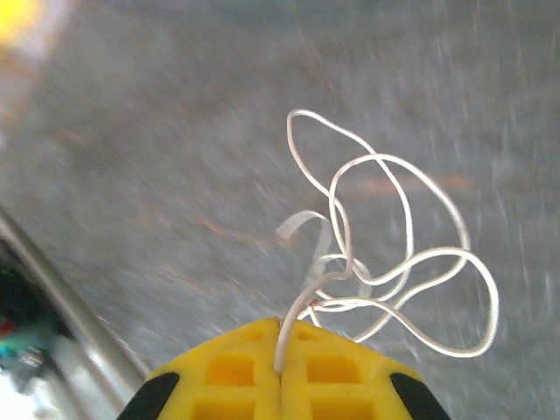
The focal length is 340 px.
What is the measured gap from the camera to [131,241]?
0.941 feet

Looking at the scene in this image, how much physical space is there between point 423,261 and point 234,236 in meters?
0.122

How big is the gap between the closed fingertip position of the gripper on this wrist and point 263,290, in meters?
0.119

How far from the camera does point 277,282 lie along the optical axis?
0.681 ft

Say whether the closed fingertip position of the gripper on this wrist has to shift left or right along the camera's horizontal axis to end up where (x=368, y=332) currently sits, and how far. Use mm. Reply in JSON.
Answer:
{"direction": "right", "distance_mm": 43}

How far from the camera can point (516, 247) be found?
6.00 inches

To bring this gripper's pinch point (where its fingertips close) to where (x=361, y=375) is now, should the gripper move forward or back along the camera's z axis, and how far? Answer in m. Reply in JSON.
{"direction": "back", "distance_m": 0.028}

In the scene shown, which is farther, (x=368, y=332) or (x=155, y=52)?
(x=155, y=52)

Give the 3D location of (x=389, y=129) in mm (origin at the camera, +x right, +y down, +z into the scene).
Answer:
(62, -45, 198)

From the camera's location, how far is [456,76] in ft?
0.613

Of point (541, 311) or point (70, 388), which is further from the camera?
point (70, 388)

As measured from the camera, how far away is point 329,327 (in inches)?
7.26

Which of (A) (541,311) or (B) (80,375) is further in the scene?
(B) (80,375)

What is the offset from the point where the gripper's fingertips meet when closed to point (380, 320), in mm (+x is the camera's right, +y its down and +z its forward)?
(49, 22, 79)

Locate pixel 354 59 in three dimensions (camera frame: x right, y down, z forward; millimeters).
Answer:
(47, -97, 224)

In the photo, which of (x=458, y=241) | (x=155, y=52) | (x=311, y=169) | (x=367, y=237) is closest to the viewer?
(x=458, y=241)

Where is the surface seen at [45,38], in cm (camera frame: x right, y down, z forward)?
(-38.3, -27.2, 54.5)

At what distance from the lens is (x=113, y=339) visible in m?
0.266

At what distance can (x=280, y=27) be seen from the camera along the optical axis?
267mm

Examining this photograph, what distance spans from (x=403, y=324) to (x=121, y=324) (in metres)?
0.214

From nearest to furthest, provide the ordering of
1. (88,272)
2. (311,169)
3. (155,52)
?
(311,169), (88,272), (155,52)

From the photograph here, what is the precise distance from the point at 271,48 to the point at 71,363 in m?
0.306

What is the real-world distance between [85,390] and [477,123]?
0.330 meters

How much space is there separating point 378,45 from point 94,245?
0.942 feet

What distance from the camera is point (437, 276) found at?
16.5 cm

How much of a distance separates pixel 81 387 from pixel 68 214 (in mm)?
168

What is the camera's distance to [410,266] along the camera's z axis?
172 mm
